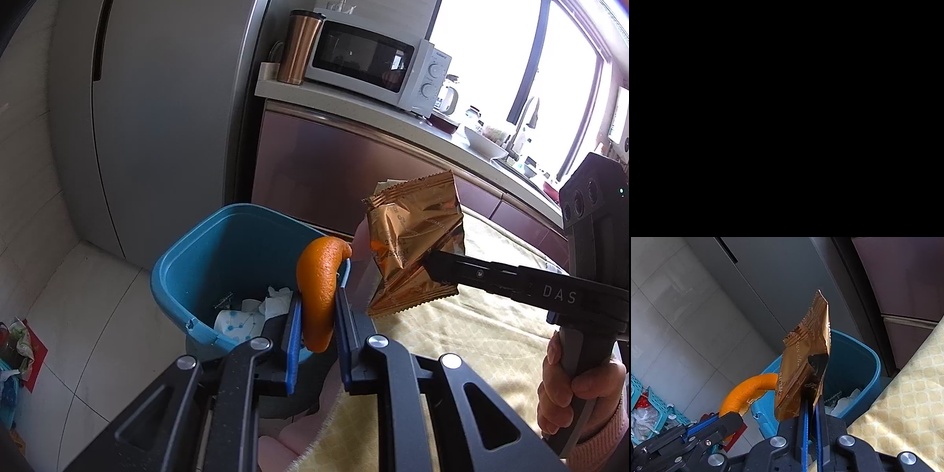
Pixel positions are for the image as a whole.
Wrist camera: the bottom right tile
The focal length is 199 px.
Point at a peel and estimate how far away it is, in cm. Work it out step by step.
Location: (746, 389)
Edge pixels: (739, 384), (753, 401)
Size in the image = √((753 - 739)² + (401 - 384)²) = 22 px
Physical size ≈ 2.0 cm
Distance = focal length · physical size / size in the image = 199 · 2.0 / 22 = 18.1 cm
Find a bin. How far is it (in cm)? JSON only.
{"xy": [859, 370], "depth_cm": 33.3}
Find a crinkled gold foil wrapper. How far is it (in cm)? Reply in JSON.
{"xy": [804, 364], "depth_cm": 11.5}
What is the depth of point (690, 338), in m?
1.136
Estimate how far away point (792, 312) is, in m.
0.851
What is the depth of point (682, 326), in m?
1.082
